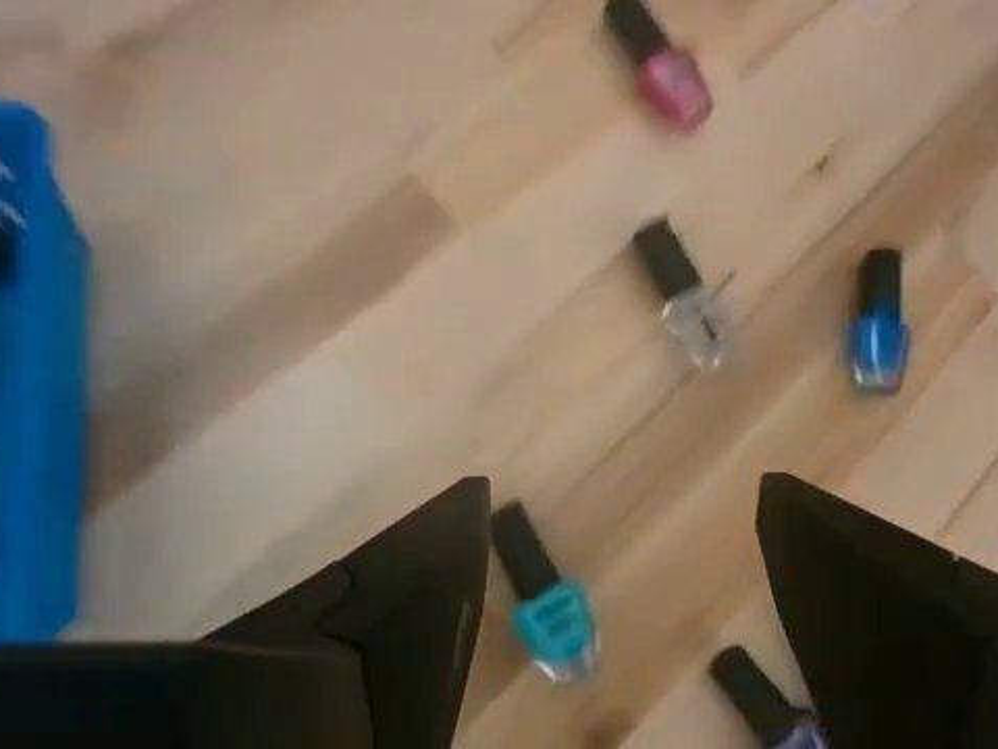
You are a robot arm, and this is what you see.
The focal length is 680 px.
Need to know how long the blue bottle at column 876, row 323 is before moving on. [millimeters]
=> 62
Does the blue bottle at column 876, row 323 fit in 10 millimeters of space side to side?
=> No
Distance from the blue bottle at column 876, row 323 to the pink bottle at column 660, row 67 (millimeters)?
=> 137
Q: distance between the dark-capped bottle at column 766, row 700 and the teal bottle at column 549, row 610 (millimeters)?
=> 86
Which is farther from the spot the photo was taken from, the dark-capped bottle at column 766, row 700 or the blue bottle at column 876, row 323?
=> blue bottle
